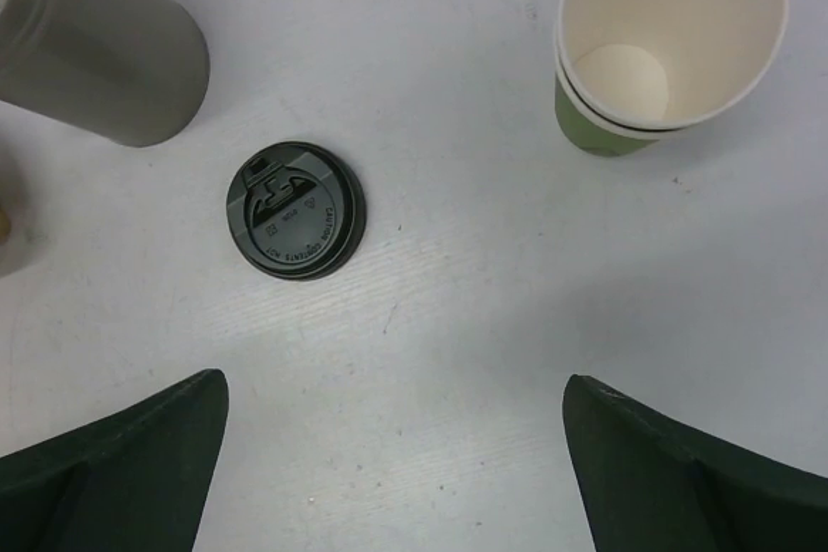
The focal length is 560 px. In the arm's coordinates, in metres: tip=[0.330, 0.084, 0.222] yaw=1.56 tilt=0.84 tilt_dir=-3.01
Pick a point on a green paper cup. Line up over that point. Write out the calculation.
Green paper cup: at (670, 63)
Spot straight below the gripper: (452, 330)
Error right in the picture ≈ 0.129 m
Error up in the picture ≈ 0.160 m
Picture right, in the arm's axes = (cos(yaw), sin(yaw)) = (cos(1.56), sin(1.56)) = (0.011, 1.000)
Picture up, in the arm's axes = (-sin(yaw), cos(yaw)) = (-1.000, 0.011)
Move = error right * picture right + error up * picture up = 0.129 * (0.011, 1.000) + 0.160 * (-1.000, 0.011) = (-0.159, 0.131) m
Goal = tip + move = (0.330, 0.084) + (-0.159, 0.131) = (0.171, 0.215) m
Distance to move = sqrt((-0.159)^2 + 0.131^2) = 0.206 m
Already lined up (within 0.02 m)? 0.206 >= 0.02, so no
